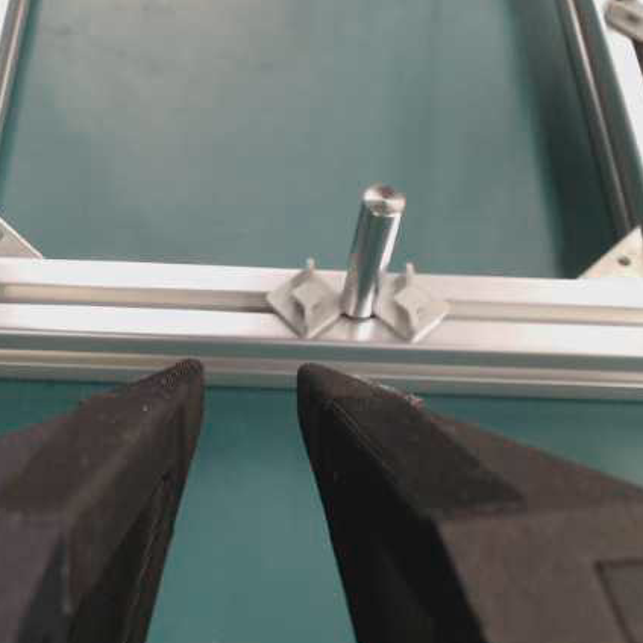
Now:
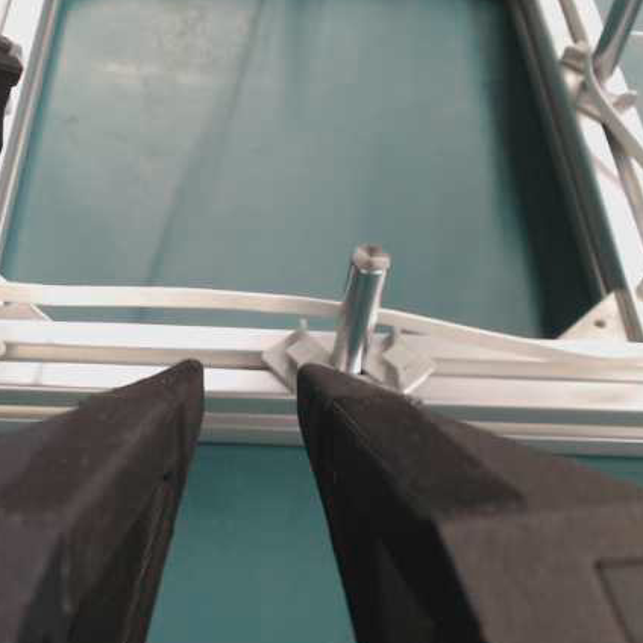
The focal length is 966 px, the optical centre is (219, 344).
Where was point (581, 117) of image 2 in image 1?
[610, 31]
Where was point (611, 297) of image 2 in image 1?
[637, 233]
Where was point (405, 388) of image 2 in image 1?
[418, 333]
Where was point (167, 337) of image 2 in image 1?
[167, 276]
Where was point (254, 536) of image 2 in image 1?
[257, 485]
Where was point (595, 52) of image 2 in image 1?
out of view
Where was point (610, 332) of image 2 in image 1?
[634, 272]
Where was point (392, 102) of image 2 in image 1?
[407, 12]
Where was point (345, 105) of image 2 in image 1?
[356, 15]
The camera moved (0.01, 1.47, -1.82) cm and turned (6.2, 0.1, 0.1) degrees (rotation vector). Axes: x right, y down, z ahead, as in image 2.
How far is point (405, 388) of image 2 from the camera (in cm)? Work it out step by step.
In image 1: (418, 333)
Lens distortion: small
Without the rotation = (418, 333) rotated by (-6.2, -0.1, -0.1) degrees = (417, 437)
Shift in y = 437 − 388 = 49 px
Pixels from centre = 437 − 344 = 93 px
Depth = (focal length × move down − pixels from centre × move ahead) / shift = (966 × 1.47 − 93 × (-1.82)) / 49 = (1420.02 − (-169.26)) / 49 = 1589.28 / 49 = 32.4 cm
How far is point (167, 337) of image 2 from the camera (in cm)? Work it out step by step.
In image 1: (167, 276)
Lens distortion: small
Without the rotation = (167, 276) rotated by (-6.2, -0.1, -0.1) degrees = (165, 381)
Shift in y = 381 − 337 = 44 px
Pixels from centre = 381 − 344 = 37 px
Depth = (focal length × move down − pixels from centre × move ahead) / shift = (966 × 1.47 − 37 × (-1.82)) / 44 = (1420.02 − (-67.34)) / 44 = 1487.36 / 44 = 33.8 cm
